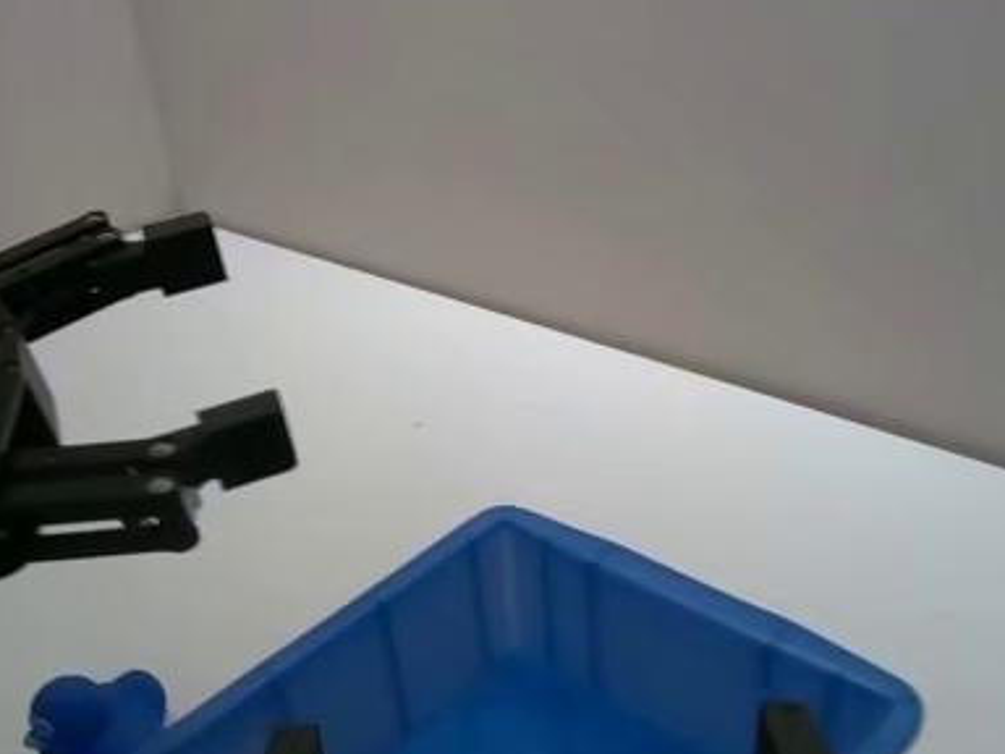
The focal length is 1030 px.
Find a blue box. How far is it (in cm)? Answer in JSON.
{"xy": [543, 676], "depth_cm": 41.8}
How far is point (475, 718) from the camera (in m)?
0.402
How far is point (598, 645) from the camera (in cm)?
39.5
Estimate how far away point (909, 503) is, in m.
0.501
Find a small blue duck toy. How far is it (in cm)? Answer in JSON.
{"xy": [87, 721], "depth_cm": 37.3}
